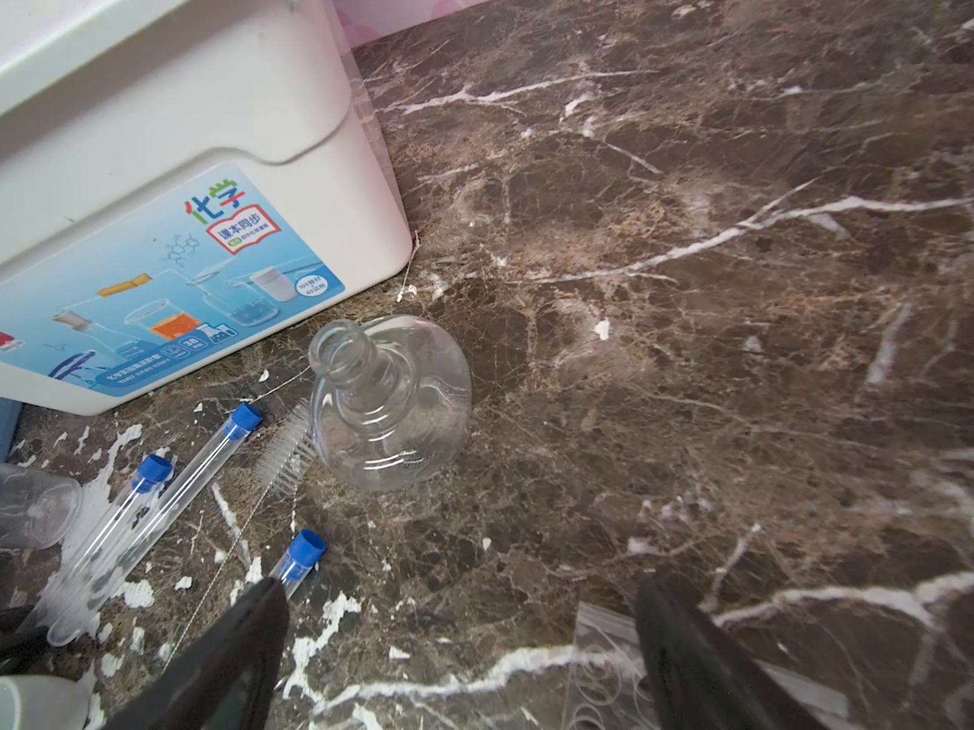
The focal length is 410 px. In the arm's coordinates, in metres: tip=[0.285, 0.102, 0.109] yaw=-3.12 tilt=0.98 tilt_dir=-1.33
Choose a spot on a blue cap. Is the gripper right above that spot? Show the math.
Blue cap: pixel (305, 551)
Where the gripper would land: (523, 595)
Offset right in the picture ~ -0.106 m
Offset up in the picture ~ 0.018 m
Picture right, in the arm's axes = (cos(yaw), sin(yaw)) = (cos(-3.12), sin(-3.12)) = (-1.000, -0.022)
Picture up, in the arm's axes = (-sin(yaw), cos(yaw)) = (0.022, -1.000)
Move = offset right * picture right + offset up * picture up = -0.106 * (-1.000, -0.022) + 0.018 * (0.022, -1.000) = (0.106, -0.016) m
Target = tip + move = (0.285, 0.102) + (0.106, -0.016) = (0.391, 0.086) m
Length of the move = sqrt(0.106**2 + (-0.016)**2) = 0.107 m
Lined up (within 0.02 m)? 0.107 >= 0.02, so no
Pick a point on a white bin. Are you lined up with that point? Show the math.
White bin: pixel (126, 160)
Where the gripper would land: (523, 595)
Offset right in the picture ~ -0.123 m
Offset up in the picture ~ 0.144 m
Picture right, in the arm's axes = (cos(yaw), sin(yaw)) = (cos(-3.12), sin(-3.12)) = (-1.000, -0.022)
Picture up, in the arm's axes = (-sin(yaw), cos(yaw)) = (0.022, -1.000)
Move = offset right * picture right + offset up * picture up = -0.123 * (-1.000, -0.022) + 0.144 * (0.022, -1.000) = (0.126, -0.141) m
Target = tip + move = (0.285, 0.102) + (0.126, -0.141) = (0.411, -0.039) m
Length of the move = sqrt(0.126**2 + (-0.141)**2) = 0.189 m
Lined up (within 0.02 m)? 0.189 >= 0.02, so no
